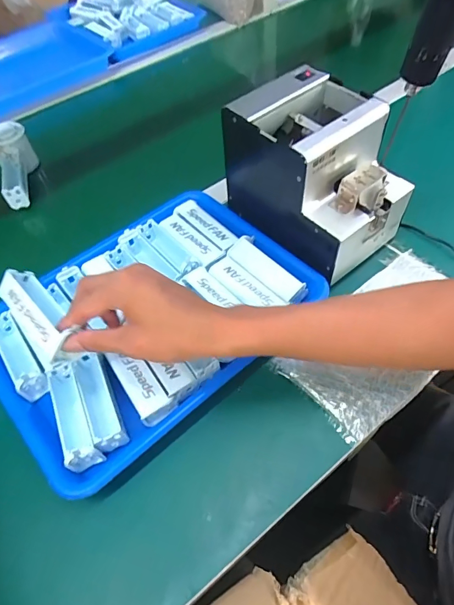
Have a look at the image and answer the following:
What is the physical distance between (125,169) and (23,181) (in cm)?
17.9

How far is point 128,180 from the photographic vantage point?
75.1 centimetres

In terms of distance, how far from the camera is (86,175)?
27.62 inches

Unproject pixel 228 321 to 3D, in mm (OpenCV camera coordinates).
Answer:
(2, 17, 315)

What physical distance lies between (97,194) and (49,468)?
1.666 ft

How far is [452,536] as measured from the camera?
409 millimetres

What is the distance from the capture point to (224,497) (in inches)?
13.10

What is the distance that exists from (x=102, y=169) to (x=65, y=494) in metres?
0.565

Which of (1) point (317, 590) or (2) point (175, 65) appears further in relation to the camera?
(2) point (175, 65)

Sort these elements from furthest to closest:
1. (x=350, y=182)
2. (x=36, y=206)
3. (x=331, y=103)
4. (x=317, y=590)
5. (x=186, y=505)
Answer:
(x=36, y=206), (x=331, y=103), (x=350, y=182), (x=186, y=505), (x=317, y=590)

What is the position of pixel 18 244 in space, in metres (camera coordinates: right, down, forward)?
(-0.310, -0.083, 0.608)

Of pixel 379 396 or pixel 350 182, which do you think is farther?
pixel 350 182

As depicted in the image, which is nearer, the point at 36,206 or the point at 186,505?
the point at 186,505

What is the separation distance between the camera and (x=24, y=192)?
0.580 m

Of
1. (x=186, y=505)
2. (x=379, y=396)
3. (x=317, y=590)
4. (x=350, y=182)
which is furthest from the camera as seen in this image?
(x=350, y=182)

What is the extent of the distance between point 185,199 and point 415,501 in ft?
1.638

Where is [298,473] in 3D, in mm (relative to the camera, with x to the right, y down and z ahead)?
(65, 157, 346)

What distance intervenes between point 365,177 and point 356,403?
232mm

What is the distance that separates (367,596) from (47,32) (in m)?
1.147

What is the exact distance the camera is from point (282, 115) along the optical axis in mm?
442

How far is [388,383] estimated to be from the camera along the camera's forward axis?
38.0 centimetres

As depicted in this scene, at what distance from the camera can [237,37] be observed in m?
0.915

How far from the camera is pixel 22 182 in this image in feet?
2.075
